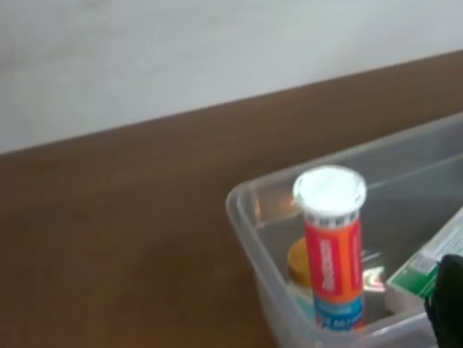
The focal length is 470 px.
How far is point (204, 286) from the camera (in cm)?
37.3
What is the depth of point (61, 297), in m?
0.388
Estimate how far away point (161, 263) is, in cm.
40.4
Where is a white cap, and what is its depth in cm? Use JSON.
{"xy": [329, 190], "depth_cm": 23.0}
